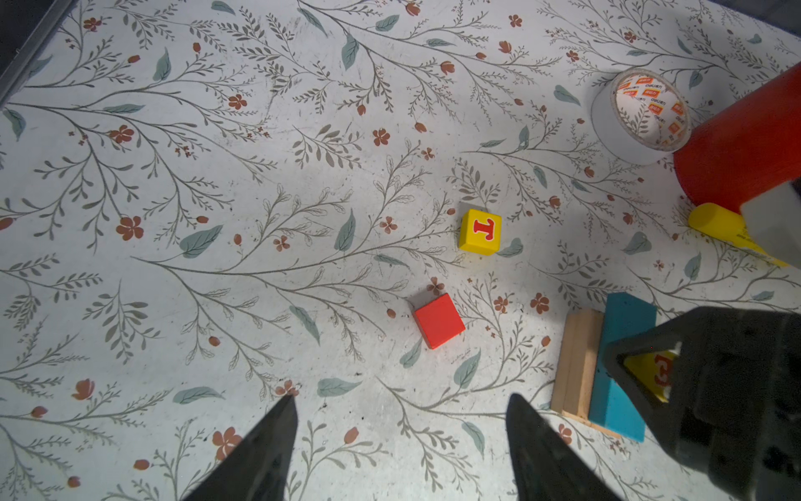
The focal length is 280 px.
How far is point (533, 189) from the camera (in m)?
0.27
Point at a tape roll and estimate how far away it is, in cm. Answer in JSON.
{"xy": [641, 120], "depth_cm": 31.1}
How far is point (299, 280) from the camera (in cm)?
22.1
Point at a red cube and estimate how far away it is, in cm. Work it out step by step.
Position in the image: (440, 324)
Opposite edges: (421, 330), (457, 312)
Size in pixels = sqrt((457 - 421)**2 + (330 - 312)**2) = 40 px
Physical size ~ 3.1 cm
Distance from the camera = focal length * physical size / size in pixels = 280 * 3.1 / 40 = 21.7 cm
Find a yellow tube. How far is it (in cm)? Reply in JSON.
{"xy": [713, 220], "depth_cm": 26.4}
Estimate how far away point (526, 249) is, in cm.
25.5
